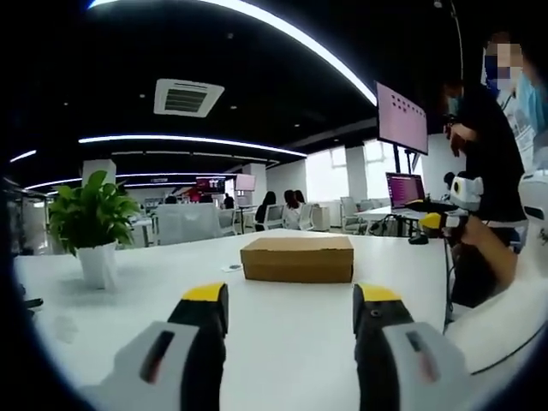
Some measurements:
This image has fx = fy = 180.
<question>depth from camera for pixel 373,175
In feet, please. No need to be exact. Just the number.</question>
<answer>16</answer>
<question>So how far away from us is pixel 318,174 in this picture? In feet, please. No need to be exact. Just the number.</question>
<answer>20</answer>
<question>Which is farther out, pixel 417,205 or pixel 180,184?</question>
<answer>pixel 180,184</answer>
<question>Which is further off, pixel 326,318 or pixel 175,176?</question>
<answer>pixel 175,176</answer>
